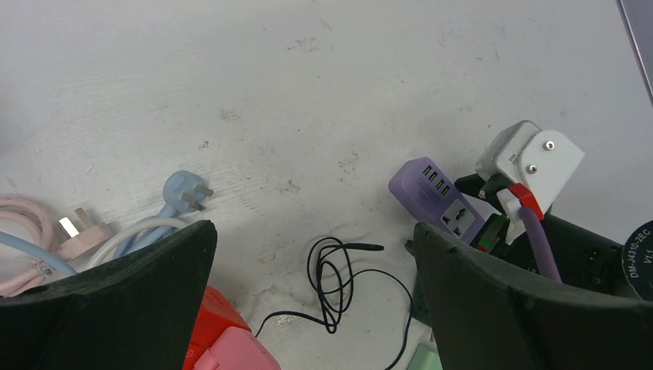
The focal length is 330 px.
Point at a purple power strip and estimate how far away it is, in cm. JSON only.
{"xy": [423, 189], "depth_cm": 36.1}
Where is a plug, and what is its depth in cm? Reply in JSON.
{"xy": [186, 192], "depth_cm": 30.0}
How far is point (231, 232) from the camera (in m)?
0.33
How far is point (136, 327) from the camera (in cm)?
8.9
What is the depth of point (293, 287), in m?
0.34
